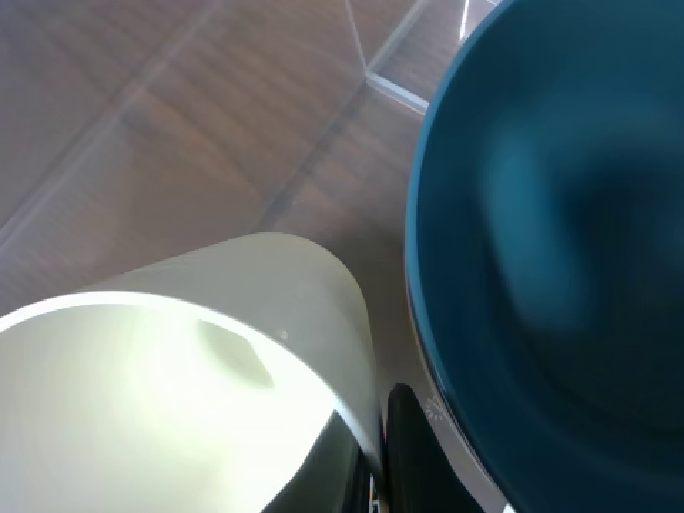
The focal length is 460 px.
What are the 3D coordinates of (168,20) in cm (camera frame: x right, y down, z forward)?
(-8.8, -12.0, 24.0)

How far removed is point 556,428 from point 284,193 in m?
0.141

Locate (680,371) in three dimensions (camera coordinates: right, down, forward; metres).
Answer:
(0.114, 0.039, 0.147)

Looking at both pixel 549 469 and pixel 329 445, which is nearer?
pixel 329 445

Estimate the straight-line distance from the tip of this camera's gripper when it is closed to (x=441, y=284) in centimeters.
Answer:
3.5

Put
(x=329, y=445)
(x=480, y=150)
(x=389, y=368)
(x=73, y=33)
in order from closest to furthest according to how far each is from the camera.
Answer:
(x=329, y=445), (x=480, y=150), (x=389, y=368), (x=73, y=33)

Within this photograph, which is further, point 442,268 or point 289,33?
point 289,33

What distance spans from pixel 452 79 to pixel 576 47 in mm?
53

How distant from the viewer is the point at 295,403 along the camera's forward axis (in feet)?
0.487

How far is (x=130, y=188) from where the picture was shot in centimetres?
21.7

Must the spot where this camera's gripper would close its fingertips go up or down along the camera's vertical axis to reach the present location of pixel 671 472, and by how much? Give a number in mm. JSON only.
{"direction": "down", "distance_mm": 29}

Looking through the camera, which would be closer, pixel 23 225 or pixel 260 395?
pixel 260 395

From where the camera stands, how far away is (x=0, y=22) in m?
0.251

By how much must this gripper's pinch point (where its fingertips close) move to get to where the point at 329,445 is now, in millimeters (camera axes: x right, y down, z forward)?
(-8, -5, -22)

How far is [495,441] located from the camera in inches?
3.87

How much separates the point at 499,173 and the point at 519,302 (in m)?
0.045

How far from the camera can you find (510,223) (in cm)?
15.4

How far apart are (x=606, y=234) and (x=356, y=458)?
0.442 ft

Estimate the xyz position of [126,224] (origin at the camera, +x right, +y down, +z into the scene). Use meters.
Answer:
(-0.096, -0.014, 0.213)

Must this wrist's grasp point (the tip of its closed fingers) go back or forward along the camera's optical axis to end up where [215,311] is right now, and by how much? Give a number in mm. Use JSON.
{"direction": "back", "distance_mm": 20}

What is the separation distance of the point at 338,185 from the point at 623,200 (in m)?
0.114

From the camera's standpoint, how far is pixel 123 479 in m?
0.115

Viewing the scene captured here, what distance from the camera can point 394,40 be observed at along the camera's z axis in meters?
0.222

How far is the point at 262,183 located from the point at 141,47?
0.100 meters

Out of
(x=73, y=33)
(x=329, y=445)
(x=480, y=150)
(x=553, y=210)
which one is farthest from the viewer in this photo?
(x=73, y=33)

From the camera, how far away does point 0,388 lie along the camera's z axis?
0.312 feet

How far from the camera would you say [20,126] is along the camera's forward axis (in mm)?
233
